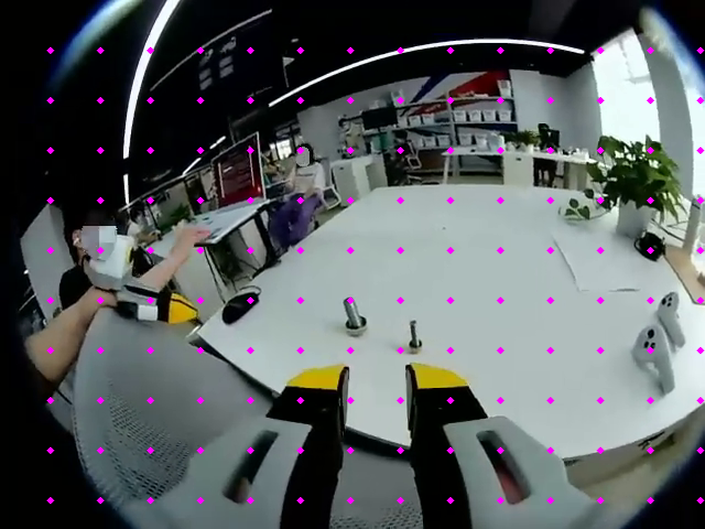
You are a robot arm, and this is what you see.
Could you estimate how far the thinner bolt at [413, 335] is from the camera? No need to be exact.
It's roughly 0.3 m from the lens.
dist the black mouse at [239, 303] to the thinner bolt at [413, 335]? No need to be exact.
Estimated: 0.4 m.
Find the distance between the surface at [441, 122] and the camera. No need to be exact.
I'd estimate 4.8 m.
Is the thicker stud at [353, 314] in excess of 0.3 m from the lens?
Yep
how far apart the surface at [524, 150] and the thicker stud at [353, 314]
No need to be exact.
3.7 m or so.
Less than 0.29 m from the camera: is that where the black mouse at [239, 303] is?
Nope
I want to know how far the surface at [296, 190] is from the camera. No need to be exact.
The surface at [296, 190] sits about 2.6 m away.
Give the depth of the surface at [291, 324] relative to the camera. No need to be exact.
0.4 m or so.
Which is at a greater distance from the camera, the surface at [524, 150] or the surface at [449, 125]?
The surface at [449, 125] is more distant.
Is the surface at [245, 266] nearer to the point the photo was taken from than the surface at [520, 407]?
Nope
